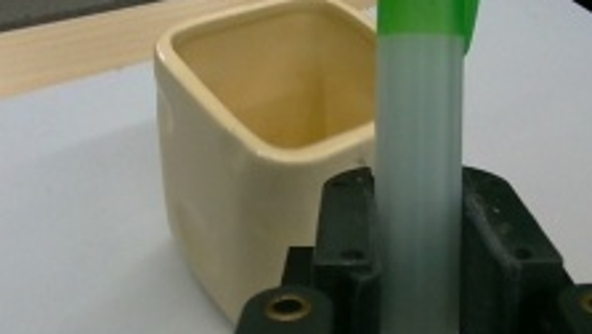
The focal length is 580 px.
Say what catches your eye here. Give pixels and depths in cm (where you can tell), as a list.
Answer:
- cup [258,123]
- marker [418,123]: 7.6 cm

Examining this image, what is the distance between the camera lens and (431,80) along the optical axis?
75 mm

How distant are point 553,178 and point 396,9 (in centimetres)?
30.1

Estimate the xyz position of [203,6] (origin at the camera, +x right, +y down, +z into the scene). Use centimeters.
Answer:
(-7.3, -13.0, 47.9)

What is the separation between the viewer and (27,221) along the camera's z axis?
0.929 ft

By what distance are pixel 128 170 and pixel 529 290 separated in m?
0.271

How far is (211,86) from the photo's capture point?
0.232 m

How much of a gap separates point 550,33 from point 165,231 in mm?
362

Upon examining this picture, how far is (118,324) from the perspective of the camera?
24.9 cm

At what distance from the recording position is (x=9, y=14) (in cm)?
165.7

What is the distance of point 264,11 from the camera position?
0.226 meters

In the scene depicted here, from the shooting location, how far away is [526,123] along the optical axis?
0.376m

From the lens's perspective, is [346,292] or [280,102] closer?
[346,292]

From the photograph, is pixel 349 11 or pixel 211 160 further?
pixel 349 11

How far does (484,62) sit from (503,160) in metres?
0.110

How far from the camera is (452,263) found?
0.266 ft

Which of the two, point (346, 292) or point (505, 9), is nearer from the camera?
point (346, 292)

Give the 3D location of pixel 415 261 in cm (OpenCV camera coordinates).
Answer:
(1.7, 1.3, 8.1)
